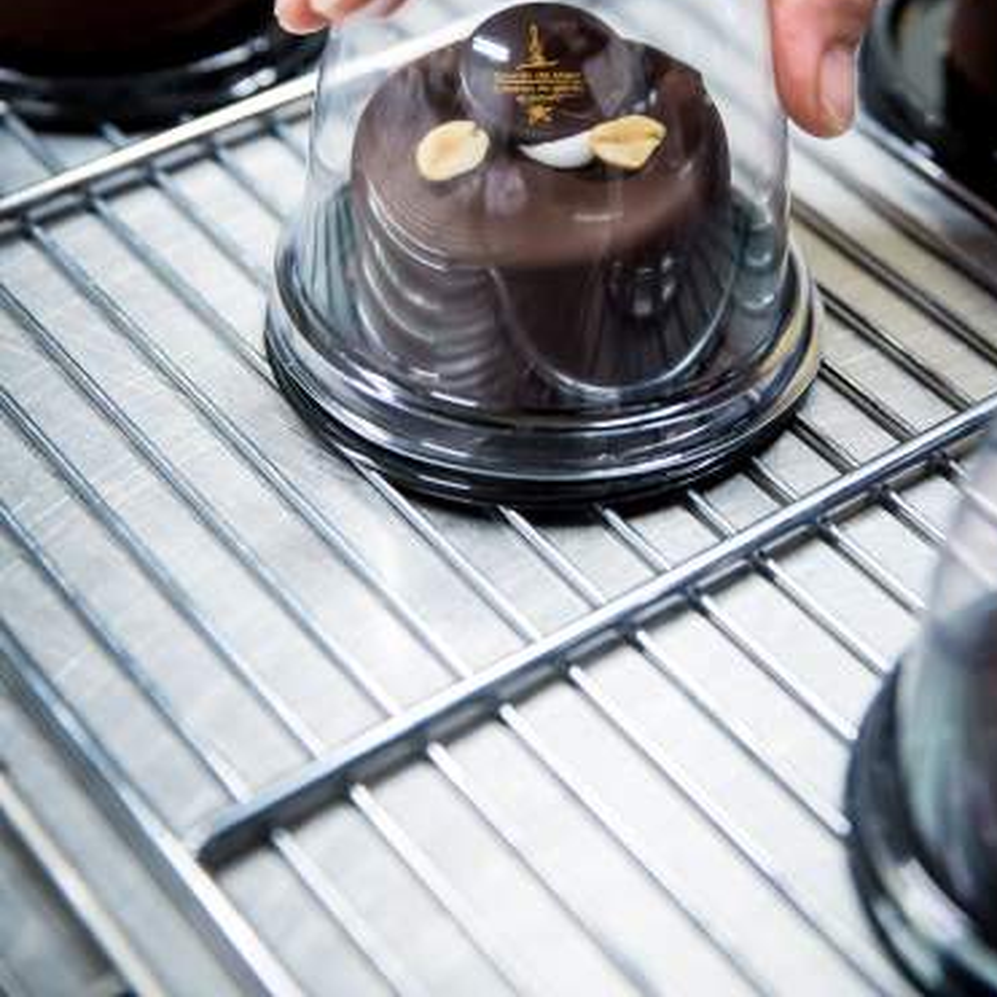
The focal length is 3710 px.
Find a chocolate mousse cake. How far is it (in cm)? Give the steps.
Pixel: (541, 219)
Edges: (530, 9), (552, 407)
Size in pixels = sqrt((552 - 530)**2 + (407 - 9)**2) = 399 px
Real size ~ 6.6 cm
Distance = focal length * real size / size in pixels = 3710 * 6.6 / 399 = 61.4 cm
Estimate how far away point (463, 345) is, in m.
0.617
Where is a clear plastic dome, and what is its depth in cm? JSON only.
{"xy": [554, 194], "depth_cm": 60.6}
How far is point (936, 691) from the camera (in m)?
0.557
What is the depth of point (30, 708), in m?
0.587
